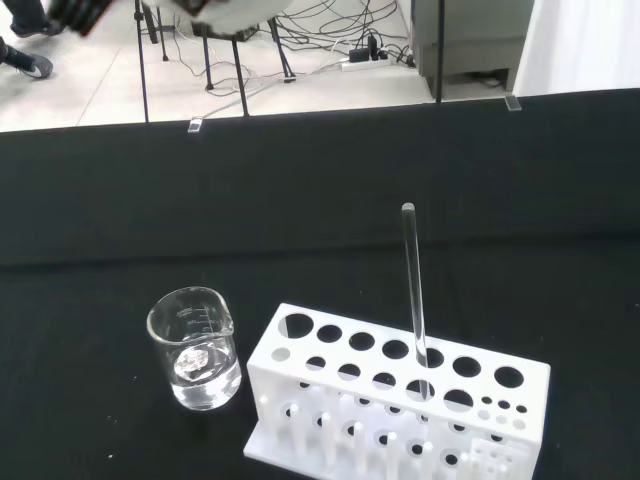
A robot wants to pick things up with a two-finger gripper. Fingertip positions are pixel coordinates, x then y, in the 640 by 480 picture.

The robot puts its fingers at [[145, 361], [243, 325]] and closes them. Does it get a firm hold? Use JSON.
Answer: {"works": true}

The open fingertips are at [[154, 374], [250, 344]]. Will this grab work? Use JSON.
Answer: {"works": true}

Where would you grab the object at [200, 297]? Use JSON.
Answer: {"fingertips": [[142, 353], [241, 319]]}

